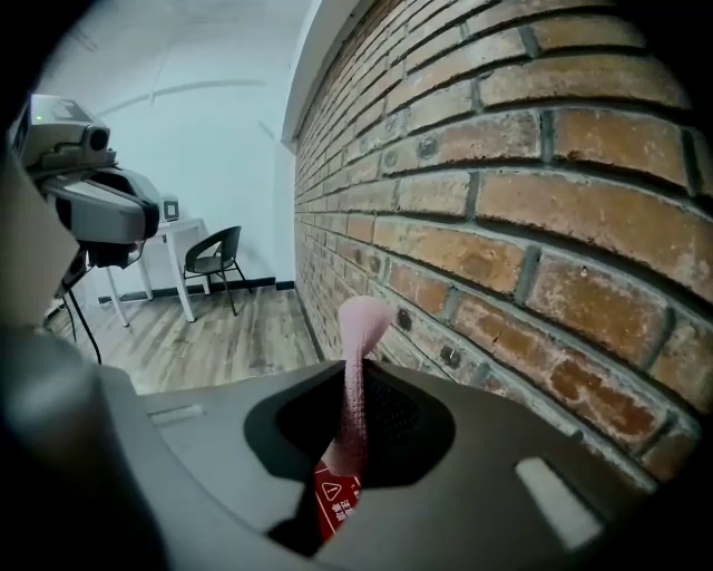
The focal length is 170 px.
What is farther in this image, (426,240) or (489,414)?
(426,240)

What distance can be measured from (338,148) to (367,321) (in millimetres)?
514

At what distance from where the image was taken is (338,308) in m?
0.526

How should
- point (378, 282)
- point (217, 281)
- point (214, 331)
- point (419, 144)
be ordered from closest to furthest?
point (419, 144) → point (378, 282) → point (214, 331) → point (217, 281)

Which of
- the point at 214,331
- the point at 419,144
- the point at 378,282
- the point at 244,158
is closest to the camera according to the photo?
the point at 419,144

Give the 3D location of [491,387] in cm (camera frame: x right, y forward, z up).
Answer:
(13.7, 12.5, -10.9)

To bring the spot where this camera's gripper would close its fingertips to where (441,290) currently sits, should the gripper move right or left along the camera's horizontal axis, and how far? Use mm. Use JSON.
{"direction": "right", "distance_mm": 107}

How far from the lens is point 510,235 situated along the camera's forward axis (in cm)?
10.9

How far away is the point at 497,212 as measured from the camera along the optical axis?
0.382ft

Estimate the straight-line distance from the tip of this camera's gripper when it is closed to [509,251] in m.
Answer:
0.157

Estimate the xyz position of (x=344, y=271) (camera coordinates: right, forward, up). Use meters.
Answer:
(-0.031, 0.444, 0.022)

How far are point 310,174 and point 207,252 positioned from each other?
144.3cm

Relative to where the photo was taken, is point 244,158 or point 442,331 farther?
point 244,158

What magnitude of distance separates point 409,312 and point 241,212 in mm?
1751

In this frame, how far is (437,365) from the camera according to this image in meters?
0.192

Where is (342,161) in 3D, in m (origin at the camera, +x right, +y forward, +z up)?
(-0.038, 0.398, 0.321)

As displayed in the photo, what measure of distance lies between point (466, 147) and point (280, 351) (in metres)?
1.114

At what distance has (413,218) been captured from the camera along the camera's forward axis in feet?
0.689

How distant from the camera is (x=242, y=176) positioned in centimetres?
122.5

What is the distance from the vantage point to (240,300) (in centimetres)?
139.5

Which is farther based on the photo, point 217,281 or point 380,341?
point 217,281

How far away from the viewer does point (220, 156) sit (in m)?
1.084

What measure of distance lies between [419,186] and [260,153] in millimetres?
1725

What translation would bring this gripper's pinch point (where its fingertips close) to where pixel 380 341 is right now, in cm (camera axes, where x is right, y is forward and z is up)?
(5.4, 20.9, -6.9)

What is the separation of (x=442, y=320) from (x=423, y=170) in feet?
0.617

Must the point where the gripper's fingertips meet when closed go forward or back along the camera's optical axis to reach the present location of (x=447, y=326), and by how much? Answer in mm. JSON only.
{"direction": "forward", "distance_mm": 72}

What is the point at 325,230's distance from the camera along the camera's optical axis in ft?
1.870
